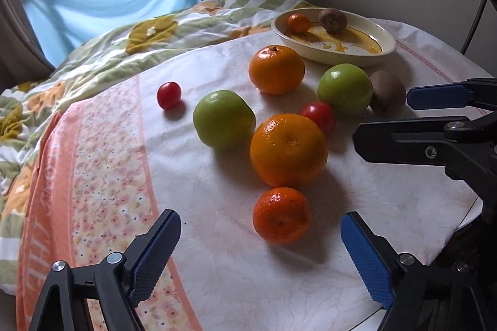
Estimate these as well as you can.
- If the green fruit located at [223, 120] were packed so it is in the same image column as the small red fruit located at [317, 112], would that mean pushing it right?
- Yes.
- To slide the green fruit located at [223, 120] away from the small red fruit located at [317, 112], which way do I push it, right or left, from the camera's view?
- Left.
